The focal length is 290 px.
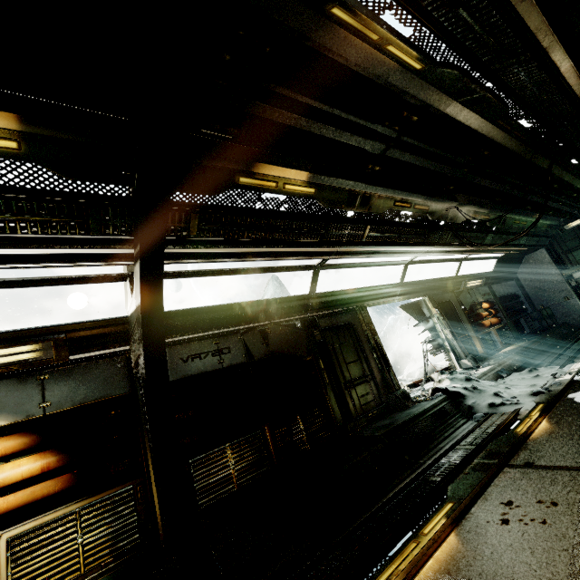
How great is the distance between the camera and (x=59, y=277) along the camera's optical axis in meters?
3.79

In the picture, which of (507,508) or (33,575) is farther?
(33,575)

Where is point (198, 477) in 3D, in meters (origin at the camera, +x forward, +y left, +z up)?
(4.52, 1.42, -2.92)

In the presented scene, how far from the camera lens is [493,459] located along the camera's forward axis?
4031 millimetres

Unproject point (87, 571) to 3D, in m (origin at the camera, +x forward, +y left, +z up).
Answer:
(3.52, 2.46, -3.42)

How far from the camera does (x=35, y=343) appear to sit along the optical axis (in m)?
3.86

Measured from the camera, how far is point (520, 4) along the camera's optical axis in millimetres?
2291

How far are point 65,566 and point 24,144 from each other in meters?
4.72

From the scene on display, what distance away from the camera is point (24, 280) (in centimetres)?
362

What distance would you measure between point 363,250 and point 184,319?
403cm

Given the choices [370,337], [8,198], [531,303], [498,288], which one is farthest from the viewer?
[531,303]

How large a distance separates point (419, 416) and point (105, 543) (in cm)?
570

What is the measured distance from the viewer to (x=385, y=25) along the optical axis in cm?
263

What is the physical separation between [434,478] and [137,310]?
15.5 ft

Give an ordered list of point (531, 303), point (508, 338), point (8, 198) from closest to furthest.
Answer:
1. point (8, 198)
2. point (508, 338)
3. point (531, 303)

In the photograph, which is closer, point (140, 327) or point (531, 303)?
point (140, 327)

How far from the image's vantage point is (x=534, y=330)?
45.5 feet

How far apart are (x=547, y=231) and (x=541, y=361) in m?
7.55

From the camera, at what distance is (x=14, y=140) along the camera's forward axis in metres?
2.62

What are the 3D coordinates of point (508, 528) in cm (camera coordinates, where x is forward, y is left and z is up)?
(275, -207, -226)

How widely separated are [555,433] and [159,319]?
591 centimetres

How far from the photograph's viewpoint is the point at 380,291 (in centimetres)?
836

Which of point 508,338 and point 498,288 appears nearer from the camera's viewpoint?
point 508,338
